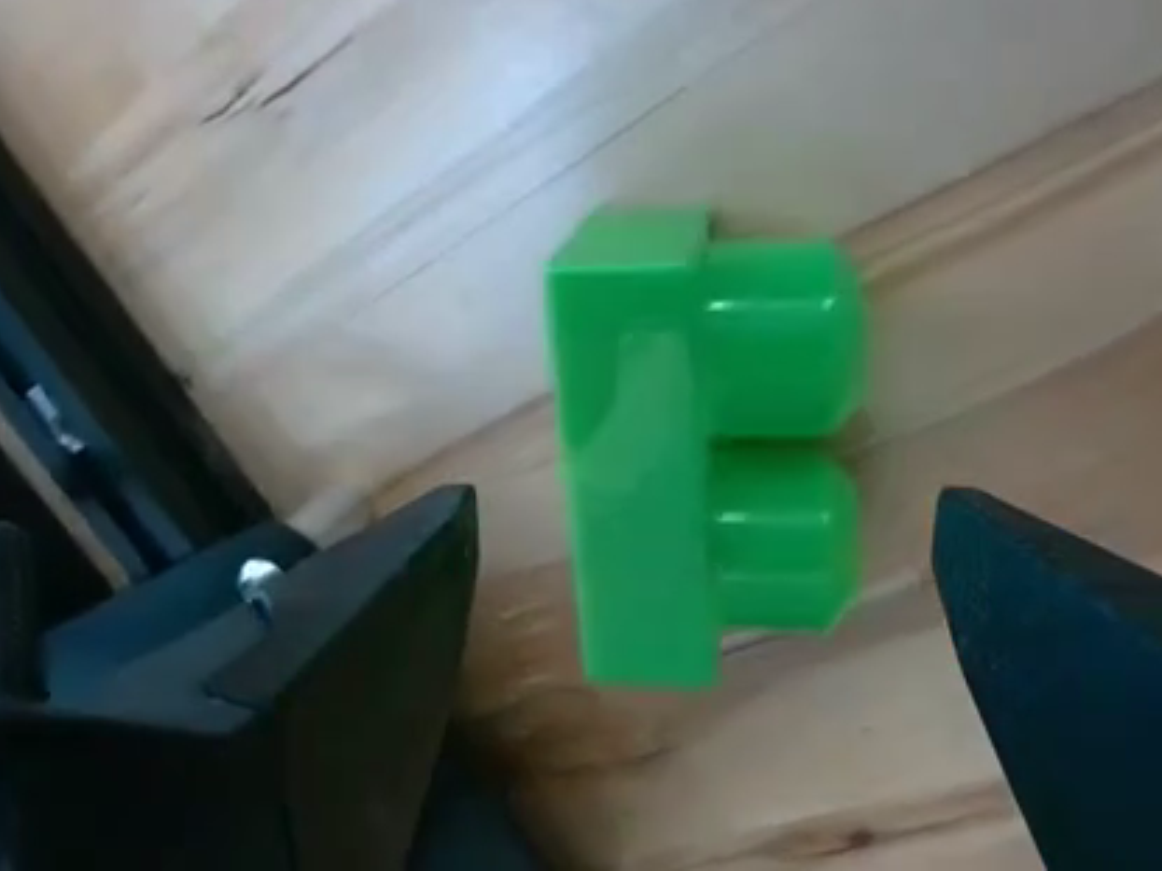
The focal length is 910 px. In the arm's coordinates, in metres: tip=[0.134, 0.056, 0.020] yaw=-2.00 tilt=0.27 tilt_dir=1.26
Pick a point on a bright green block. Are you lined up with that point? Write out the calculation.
Bright green block: pixel (704, 329)
Going straight down, the gripper lands at: (745, 473)
Offset right in the image ≈ -0.005 m
Offset up in the image ≈ 0.021 m
Image right, in the arm's axes = (cos(yaw), sin(yaw)) = (cos(-2.00), sin(-2.00)) = (-0.416, -0.909)
Image up, in the arm's axes = (-sin(yaw), cos(yaw)) = (0.909, -0.416)
Move = offset right · image right + offset up · image up = -0.005 · (-0.416, -0.909) + 0.021 · (0.909, -0.416) = (0.021, -0.004) m
Goal = tip + move = (0.134, 0.056) + (0.021, -0.004) = (0.155, 0.052) m
Distance to move = √(0.021² + (-0.004)²) = 0.021 m
Lined up (within 0.02 m)? 0.021 ≥ 0.02, so no
